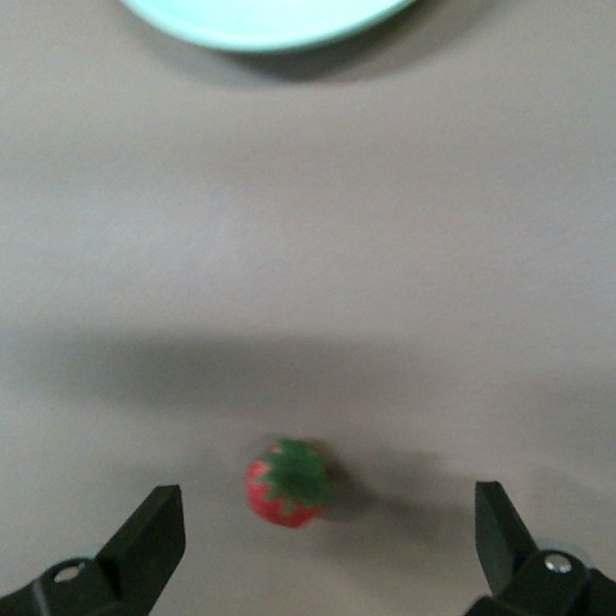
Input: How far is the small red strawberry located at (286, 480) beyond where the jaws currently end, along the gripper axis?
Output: 0.026m
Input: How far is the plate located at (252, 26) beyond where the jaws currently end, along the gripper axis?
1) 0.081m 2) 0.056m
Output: 2
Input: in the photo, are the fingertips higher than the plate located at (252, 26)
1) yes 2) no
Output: 2
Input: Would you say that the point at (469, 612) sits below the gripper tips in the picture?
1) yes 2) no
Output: 1
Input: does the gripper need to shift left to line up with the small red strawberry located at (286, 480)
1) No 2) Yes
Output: 2
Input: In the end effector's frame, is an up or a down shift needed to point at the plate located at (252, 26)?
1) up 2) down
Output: 1
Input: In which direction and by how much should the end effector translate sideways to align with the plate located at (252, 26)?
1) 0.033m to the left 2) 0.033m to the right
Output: 1
